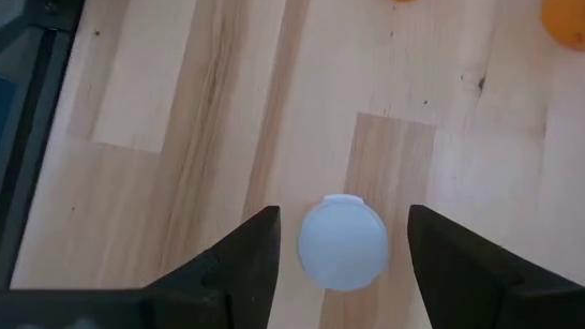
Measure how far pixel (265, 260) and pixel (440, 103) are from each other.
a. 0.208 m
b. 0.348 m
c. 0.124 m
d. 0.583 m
c.
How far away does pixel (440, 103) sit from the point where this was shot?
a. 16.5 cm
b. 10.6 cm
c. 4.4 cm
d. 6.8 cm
a.
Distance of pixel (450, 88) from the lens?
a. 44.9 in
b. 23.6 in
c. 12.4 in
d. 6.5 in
d.
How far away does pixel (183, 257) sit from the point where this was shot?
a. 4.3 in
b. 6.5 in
b.
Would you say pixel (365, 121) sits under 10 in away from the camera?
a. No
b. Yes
b.
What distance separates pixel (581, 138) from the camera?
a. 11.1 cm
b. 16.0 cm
b.
